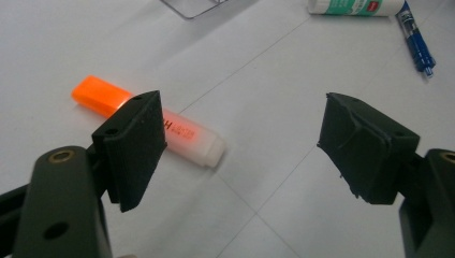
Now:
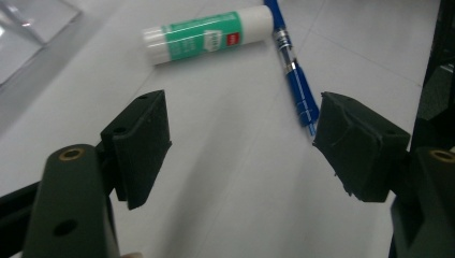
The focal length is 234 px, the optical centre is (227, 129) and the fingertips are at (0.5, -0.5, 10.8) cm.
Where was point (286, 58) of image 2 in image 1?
[409, 28]
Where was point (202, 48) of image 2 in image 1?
[350, 7]
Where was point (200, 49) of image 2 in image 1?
[348, 8]
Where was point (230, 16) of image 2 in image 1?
out of view
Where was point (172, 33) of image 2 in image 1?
out of view
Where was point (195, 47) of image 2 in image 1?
[347, 5]
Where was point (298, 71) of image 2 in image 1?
[417, 35]
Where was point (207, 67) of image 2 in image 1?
[346, 24]
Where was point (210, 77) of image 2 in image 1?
[348, 29]
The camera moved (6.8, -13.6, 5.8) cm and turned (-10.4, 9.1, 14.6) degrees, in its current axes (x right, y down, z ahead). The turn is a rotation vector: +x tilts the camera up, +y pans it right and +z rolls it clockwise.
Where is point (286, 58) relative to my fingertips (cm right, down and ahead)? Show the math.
Match in image 1: (409, 28)
Lens distortion: small
Corrected for the turn = (409, 28) rotated by (10.4, -9.1, -14.6) degrees = (337, -54)
Disparity in y = -54 - 58 = -112 px
Pixels from centre = -54 - 129 = -183 px
Depth = (focal length × move down - pixels from centre × move ahead) / disparity = (234 × (-13.6) - (-183) × 5.8) / (-112) = (-3182.4 - (-1061.4)) / (-112) = -2121 / (-112) = 18.9 cm
Right of the camera = (x - centre x) × depth / focal length = (286 - 227) × 18.9 / 234 = 4.8 cm
Down from the camera = (y - centre y) × depth / focal length = (58 - 129) × 18.9 / 234 = -5.7 cm
Offset = (right, down, depth) - fingertips = (4.8, -5.7, 18.9) - (0.5, -0.5, 10.8) = (4.3, -5.2, 8.1) cm
Between the fingers? no
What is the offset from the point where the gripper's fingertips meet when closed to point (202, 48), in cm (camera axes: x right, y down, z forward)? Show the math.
Match in image 1: (350, 7)
Lens distortion: small
Corrected for the turn = (350, 7) rotated by (10.4, -9.1, -14.6) degrees = (277, -69)
Disparity in y = -69 - 48 = -117 px
Pixels from centre = -69 - 129 = -198 px
Depth = (focal length × move down - pixels from centre × move ahead) / disparity = (234 × (-13.6) - (-198) × 5.8) / (-117) = (-3182.4 - (-1148.4)) / (-117) = -2034 / (-117) = 17.4 cm
Right of the camera = (x - centre x) × depth / focal length = (202 - 227) × 17.4 / 234 = -1.9 cm
Down from the camera = (y - centre y) × depth / focal length = (48 - 129) × 17.4 / 234 = -6.0 cm
Offset = (right, down, depth) - fingertips = (-1.9, -6.0, 17.4) - (0.5, -0.5, 10.8) = (-2.4, -5.5, 6.6) cm
Between the fingers? no
